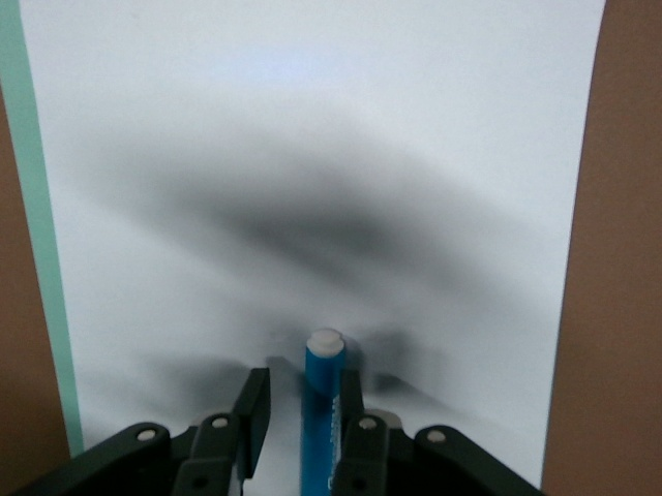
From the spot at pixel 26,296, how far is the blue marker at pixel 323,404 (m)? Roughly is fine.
0.14
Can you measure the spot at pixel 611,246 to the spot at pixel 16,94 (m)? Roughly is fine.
0.24
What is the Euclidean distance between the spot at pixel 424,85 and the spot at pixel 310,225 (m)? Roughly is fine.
0.07
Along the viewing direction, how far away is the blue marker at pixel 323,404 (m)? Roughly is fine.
0.17
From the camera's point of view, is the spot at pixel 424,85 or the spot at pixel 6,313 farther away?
spot at pixel 6,313
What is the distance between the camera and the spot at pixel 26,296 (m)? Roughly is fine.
0.17
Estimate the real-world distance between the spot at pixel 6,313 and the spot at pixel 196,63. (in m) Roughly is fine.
0.14
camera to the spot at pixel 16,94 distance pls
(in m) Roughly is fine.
0.15
